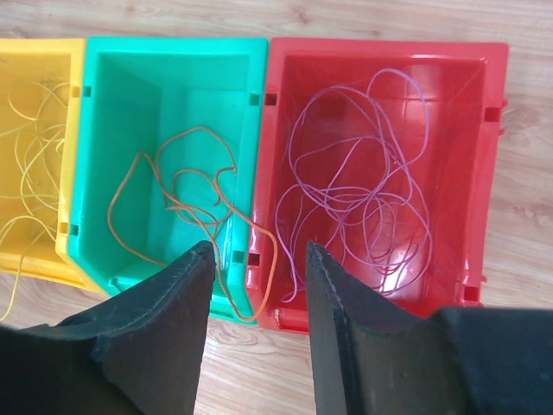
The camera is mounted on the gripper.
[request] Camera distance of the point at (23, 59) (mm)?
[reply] 255 mm.
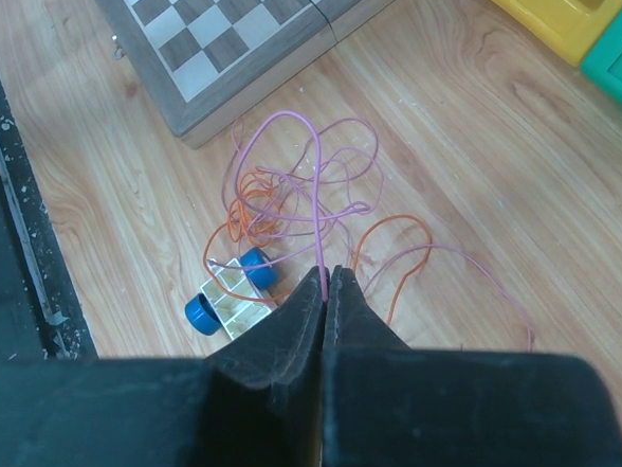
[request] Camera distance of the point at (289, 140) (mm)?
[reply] 343 mm.
